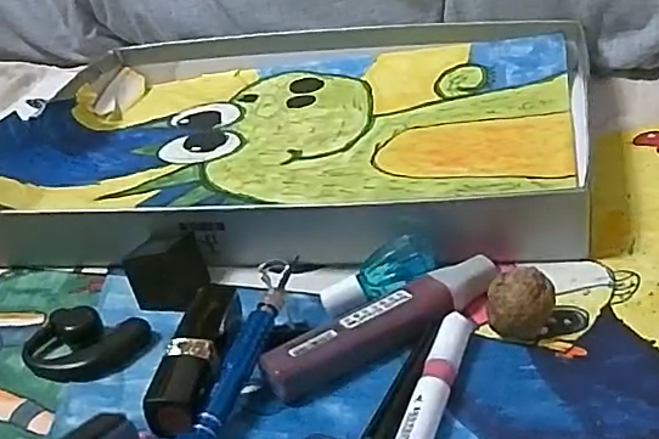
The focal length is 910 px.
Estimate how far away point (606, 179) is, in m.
0.470
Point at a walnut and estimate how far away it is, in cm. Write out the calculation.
Location: (523, 303)
Edges: (521, 265), (521, 341)
Span in pixels = 341 - 265 = 76 px
Physical span: about 3.0 cm
Depth = focal length * physical span / span in pixels = 910 * 3.0 / 76 = 35.9 cm
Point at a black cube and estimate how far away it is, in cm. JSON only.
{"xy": [167, 269], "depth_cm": 39.9}
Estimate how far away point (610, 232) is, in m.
0.424
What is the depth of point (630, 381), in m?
0.326
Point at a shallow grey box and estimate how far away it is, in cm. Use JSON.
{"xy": [280, 238], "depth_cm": 41.5}
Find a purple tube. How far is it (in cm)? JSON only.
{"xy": [371, 330], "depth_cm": 35.8}
